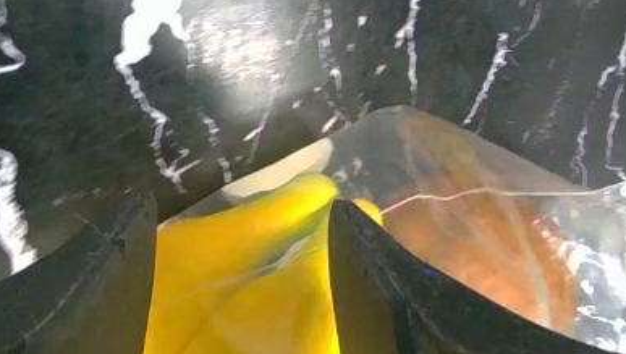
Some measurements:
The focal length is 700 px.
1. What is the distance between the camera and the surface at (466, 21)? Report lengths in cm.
It's about 18.7 cm away.
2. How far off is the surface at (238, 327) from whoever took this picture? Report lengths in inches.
It's roughly 5.8 in from the lens.
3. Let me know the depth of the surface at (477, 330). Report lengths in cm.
The depth is 8.1 cm.
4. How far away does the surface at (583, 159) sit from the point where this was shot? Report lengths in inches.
The surface at (583, 159) sits about 9.2 in away.
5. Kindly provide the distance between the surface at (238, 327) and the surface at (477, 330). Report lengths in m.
About 0.076 m apart.
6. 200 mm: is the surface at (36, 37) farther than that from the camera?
nope
